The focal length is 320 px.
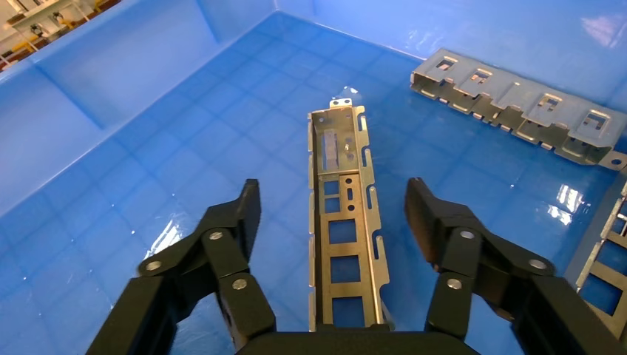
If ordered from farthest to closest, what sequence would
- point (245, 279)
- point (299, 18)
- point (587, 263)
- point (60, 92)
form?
1. point (299, 18)
2. point (60, 92)
3. point (587, 263)
4. point (245, 279)

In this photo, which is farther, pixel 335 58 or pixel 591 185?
pixel 335 58

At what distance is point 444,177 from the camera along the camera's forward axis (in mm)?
189

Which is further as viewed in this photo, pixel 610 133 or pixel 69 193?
pixel 69 193

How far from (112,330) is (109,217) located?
0.17 metres

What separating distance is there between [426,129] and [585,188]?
9.0cm

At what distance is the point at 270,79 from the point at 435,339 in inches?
9.40

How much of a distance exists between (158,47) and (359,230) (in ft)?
0.73

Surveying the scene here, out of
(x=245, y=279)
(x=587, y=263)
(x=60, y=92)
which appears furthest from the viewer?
(x=60, y=92)

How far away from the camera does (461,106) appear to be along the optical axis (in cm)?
21.0

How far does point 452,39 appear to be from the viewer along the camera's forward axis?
223 millimetres

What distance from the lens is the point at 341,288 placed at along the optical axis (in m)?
0.15

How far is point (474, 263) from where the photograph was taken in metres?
0.10

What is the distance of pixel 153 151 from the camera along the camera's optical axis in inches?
9.62

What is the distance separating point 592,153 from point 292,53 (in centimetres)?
22.4

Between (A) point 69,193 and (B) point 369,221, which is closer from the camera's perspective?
(B) point 369,221

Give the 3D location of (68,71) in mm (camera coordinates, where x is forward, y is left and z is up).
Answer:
(227, 175, 78)

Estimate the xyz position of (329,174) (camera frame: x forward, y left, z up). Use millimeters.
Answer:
(190, -9, 4)

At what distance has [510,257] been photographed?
104 mm

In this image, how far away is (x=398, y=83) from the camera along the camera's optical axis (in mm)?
238

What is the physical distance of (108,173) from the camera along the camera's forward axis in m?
0.24

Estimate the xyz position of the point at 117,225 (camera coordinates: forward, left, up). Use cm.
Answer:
(21.2, 13.1, -2.9)

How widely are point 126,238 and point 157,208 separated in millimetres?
26
